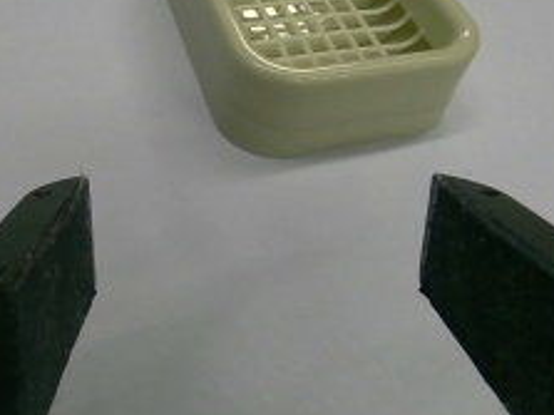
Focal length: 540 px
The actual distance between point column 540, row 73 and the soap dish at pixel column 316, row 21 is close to 9.7 cm.
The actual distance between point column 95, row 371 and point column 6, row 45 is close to 12.5 cm.
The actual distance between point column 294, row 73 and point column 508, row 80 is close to 10.8 cm.
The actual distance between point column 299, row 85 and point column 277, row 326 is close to 6.8 cm.
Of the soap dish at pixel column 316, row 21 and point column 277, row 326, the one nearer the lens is point column 277, row 326.
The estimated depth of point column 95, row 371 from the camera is 13.0 cm.
